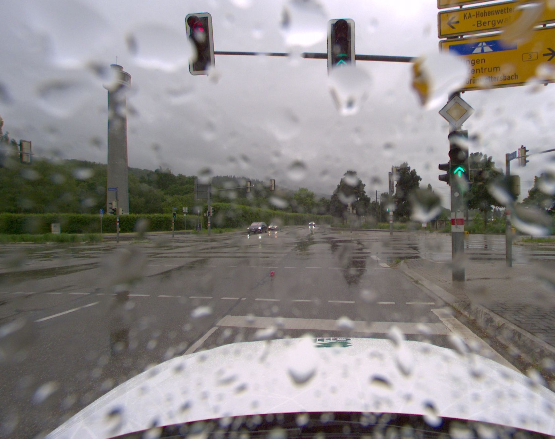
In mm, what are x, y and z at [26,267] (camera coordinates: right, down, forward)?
(-8894, 1683, 13013)

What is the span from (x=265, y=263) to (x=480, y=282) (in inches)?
266

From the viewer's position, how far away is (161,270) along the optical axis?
1047 cm

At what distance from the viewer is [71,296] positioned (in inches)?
287

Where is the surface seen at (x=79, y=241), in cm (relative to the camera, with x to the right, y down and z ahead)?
(-1540, 168, 2808)

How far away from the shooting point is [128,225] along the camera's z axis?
4933 centimetres

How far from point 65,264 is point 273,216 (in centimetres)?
6499

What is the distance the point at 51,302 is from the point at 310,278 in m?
5.30

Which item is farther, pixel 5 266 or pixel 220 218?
pixel 220 218

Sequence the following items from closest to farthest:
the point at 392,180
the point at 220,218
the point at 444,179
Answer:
the point at 444,179 → the point at 392,180 → the point at 220,218

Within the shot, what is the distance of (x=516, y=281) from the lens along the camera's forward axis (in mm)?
6611

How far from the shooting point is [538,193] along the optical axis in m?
45.6

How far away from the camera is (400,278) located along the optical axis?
7.56m

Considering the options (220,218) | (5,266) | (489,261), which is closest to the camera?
(489,261)

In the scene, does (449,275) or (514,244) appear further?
(514,244)

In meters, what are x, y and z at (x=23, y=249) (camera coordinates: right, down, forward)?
(-20.36, 2.36, 29.47)

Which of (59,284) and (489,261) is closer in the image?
(59,284)

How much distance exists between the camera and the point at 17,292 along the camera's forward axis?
7974 millimetres

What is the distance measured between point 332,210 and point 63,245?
4526 centimetres

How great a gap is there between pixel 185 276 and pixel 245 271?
1628 millimetres

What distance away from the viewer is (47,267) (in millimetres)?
12913

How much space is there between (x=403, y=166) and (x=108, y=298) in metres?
43.1

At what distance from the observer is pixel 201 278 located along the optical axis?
28.8ft
